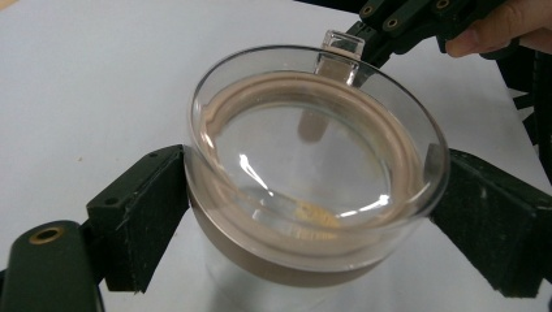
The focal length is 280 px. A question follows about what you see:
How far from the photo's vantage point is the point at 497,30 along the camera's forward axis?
14.6cm

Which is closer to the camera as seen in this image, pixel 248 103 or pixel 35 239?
pixel 35 239

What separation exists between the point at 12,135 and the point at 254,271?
21.3cm

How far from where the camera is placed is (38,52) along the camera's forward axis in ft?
0.792

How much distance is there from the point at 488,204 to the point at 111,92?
0.248 metres

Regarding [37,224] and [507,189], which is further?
[37,224]

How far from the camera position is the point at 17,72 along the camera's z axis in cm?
22.5

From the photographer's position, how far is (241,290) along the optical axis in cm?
14.9

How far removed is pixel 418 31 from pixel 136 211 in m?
0.147

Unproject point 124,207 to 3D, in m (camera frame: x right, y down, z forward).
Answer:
(-0.035, 0.012, 0.065)

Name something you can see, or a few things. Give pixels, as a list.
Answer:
- clear lid [306,144]

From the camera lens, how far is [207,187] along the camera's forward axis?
7.9 centimetres

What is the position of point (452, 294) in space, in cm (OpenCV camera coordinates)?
(10.3, 8.1, 16.4)

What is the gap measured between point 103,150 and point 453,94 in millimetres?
311

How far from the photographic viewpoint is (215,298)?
147 millimetres

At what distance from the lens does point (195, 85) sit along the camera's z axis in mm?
241

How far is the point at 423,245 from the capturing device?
0.592ft

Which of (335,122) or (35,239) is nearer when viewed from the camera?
(35,239)
